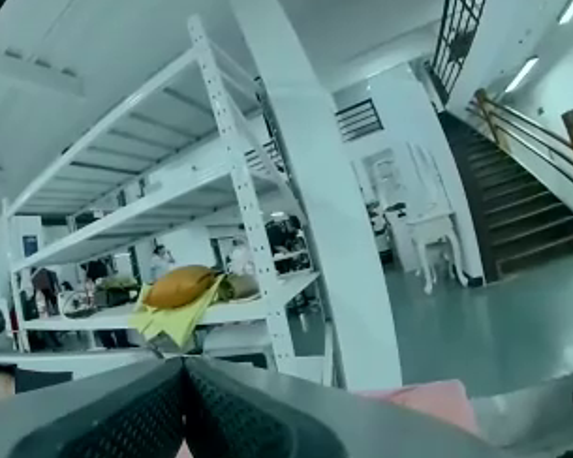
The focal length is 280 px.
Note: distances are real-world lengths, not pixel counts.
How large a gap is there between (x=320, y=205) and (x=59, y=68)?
2125 mm

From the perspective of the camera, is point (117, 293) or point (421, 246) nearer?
point (117, 293)

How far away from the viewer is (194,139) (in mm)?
1482

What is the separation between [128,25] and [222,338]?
6.738ft

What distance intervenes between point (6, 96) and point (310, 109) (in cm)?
236.1

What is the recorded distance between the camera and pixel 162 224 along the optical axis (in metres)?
1.406

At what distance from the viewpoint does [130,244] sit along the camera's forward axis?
1.715 meters

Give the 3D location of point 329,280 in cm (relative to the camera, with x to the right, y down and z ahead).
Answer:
(17.4, 20.2, 115.8)

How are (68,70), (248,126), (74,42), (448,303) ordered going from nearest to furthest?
(248,126)
(74,42)
(68,70)
(448,303)

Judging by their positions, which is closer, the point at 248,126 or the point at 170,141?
the point at 248,126

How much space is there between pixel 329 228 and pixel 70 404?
1.131m

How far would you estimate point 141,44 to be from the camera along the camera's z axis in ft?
5.543

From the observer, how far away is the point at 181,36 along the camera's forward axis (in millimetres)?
1785

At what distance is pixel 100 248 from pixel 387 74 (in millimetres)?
4679

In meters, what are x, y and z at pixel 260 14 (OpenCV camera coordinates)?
(-0.063, -1.073, 1.239)

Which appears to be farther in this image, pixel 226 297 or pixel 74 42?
pixel 74 42

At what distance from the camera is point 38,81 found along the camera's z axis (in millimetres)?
1345

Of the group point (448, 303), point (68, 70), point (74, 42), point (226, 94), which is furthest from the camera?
point (448, 303)

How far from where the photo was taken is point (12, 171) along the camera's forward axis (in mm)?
2362

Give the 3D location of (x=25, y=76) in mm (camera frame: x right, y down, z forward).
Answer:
(-1705, -1107, 1244)

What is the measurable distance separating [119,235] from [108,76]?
60.15 inches

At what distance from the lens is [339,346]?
114.4cm

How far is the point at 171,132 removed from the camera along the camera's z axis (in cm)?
129.1
